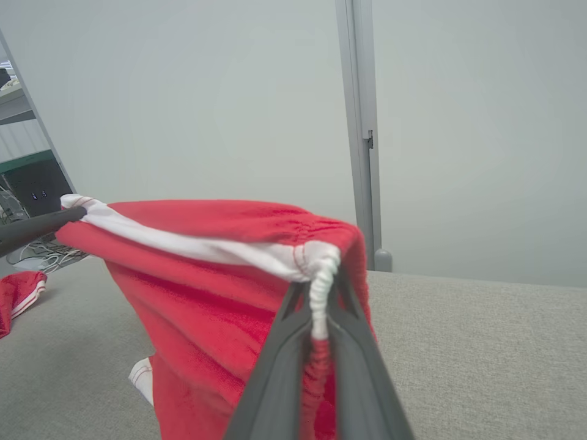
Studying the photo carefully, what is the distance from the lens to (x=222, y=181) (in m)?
0.82

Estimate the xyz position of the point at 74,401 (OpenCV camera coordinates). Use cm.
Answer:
(-19.8, 16.5, 26.8)

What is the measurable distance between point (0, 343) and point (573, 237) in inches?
35.33

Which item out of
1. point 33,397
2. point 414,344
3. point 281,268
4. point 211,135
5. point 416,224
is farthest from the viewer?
point 211,135

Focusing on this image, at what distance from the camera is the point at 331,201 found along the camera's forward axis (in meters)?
0.71

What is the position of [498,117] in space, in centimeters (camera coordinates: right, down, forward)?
(34.1, -17.2, 48.8)

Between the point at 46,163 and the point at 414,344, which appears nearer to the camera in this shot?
the point at 414,344

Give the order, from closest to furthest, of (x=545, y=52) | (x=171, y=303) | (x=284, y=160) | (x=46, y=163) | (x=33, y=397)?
(x=171, y=303), (x=33, y=397), (x=545, y=52), (x=284, y=160), (x=46, y=163)

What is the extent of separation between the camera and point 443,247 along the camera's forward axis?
0.62 metres

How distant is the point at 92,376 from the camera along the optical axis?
0.29 m

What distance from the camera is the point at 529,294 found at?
0.31 meters

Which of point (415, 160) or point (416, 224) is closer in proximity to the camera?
point (415, 160)

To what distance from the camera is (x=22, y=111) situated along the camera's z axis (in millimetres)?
1274

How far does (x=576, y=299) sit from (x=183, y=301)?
15.18 inches

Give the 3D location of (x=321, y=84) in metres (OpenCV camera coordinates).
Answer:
(0.057, -0.266, 0.612)

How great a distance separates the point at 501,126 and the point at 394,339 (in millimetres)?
432

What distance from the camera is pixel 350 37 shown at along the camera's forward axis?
0.56m

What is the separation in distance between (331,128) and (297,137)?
0.268 feet

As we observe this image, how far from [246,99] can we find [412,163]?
15.17 inches

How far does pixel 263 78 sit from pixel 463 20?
1.240ft

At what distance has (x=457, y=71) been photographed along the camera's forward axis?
492 millimetres

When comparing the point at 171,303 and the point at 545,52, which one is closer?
the point at 171,303

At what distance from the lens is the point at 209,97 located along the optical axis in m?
0.73
